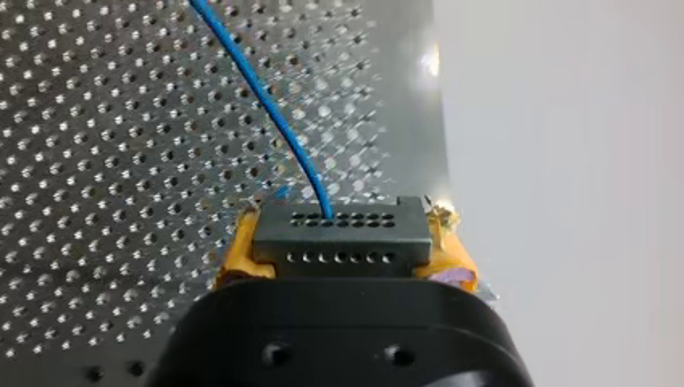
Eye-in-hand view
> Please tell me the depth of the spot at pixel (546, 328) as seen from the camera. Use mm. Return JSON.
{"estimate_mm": 396}
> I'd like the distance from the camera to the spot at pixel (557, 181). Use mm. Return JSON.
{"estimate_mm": 388}
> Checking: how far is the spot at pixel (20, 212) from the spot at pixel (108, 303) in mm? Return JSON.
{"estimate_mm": 93}
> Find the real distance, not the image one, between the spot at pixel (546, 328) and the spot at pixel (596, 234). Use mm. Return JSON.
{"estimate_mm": 86}
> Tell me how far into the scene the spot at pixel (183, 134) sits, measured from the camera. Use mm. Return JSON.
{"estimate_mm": 361}
